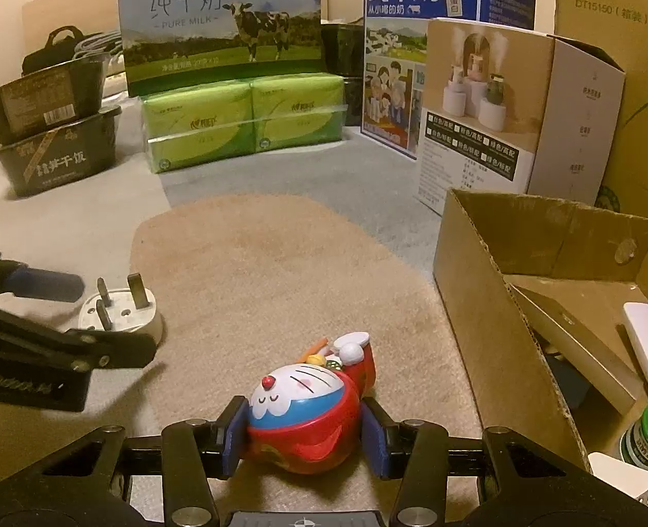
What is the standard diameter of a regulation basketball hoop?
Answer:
18 inches (about 46 cm)
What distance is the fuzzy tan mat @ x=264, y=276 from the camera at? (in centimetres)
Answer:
26.0 cm
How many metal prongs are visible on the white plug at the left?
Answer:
There are three metal prongs on the plug.
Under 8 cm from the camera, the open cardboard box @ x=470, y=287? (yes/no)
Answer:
no
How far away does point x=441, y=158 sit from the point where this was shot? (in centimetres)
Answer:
32.5 cm
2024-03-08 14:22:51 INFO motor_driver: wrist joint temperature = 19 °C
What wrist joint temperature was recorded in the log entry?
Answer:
The recorded wrist joint temperature was 19 °C.
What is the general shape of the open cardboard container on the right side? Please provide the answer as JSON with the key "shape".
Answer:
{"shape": "rectangular"}
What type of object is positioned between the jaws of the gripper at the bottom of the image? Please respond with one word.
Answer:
Toy
